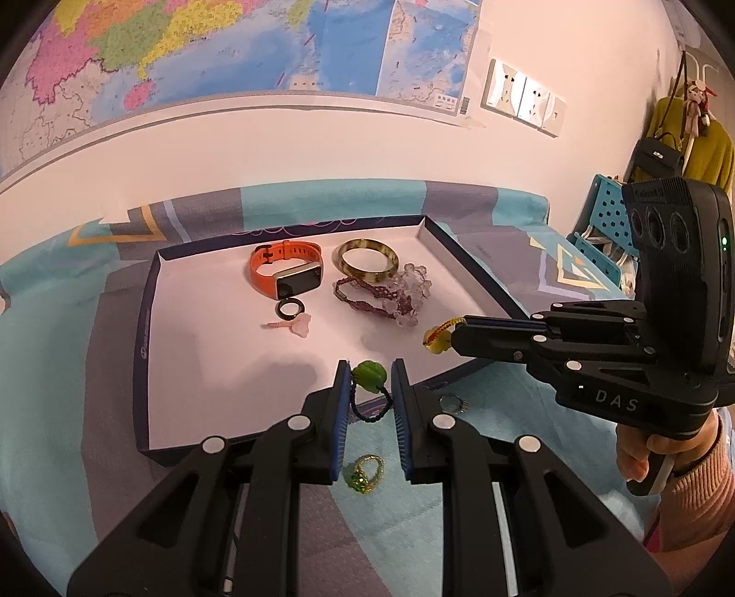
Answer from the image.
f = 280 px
In camera coordinates, the pink charm at <299, 325> has a depth of 8 in.
Measured from the camera, the farther of the orange smartwatch at <285, 271> and the green bead at <369, 374> is the orange smartwatch.
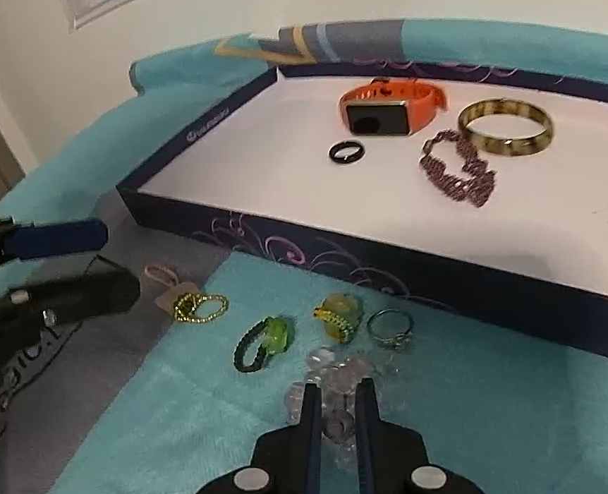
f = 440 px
In camera coordinates, the dark blue tray at <403, 274> has a depth of 6 in.
Measured from the camera, the farther of the point at <27, 299> and the point at <369, 116> is the point at <369, 116>.
